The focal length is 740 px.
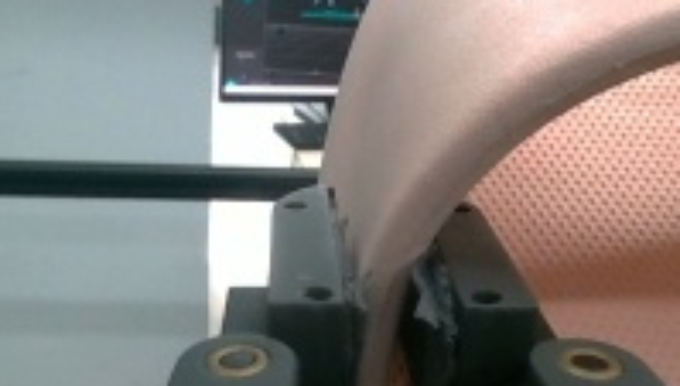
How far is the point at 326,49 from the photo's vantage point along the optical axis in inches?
61.53

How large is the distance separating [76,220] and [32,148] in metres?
0.167

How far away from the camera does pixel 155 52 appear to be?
1468mm

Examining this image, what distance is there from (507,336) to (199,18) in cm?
146.2

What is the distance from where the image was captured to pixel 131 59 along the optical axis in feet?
4.791

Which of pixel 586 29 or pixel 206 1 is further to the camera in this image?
pixel 206 1

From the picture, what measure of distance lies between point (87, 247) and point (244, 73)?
48.9 centimetres

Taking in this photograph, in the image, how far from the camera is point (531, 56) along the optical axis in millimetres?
81

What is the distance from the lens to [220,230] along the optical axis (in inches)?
66.29

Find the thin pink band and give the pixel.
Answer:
[374, 356]

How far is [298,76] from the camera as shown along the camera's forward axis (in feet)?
5.121

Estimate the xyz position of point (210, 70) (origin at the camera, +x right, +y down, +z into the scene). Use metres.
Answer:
(-0.258, -0.241, 1.498)

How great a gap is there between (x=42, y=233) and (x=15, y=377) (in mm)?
347

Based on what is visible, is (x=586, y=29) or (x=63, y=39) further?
(x=63, y=39)

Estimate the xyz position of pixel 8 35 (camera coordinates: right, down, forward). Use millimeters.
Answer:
(-620, -292, 1405)

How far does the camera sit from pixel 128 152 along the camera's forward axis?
150.6 cm

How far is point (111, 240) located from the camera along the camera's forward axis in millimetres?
1548
